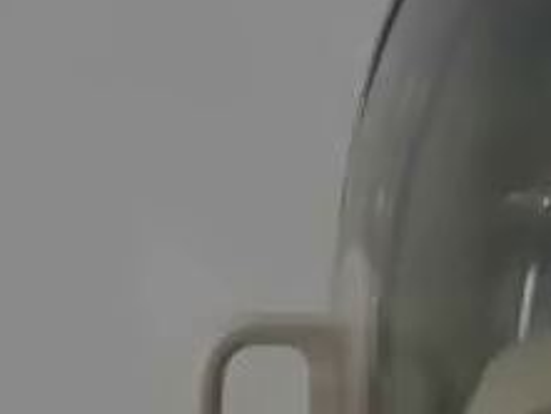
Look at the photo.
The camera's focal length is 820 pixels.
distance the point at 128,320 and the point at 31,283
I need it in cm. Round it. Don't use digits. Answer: Seven centimetres
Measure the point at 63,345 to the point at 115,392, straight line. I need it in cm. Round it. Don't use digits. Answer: Five centimetres
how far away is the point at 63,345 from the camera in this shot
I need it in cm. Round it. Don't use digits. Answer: Fifty-three centimetres
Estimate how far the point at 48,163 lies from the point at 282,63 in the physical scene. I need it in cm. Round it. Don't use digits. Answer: Eighteen centimetres
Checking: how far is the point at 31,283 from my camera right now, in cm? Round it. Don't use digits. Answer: Fifty-three centimetres
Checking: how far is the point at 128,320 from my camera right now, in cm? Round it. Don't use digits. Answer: Fifty-four centimetres
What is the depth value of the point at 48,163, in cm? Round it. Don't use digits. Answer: Fifty-four centimetres
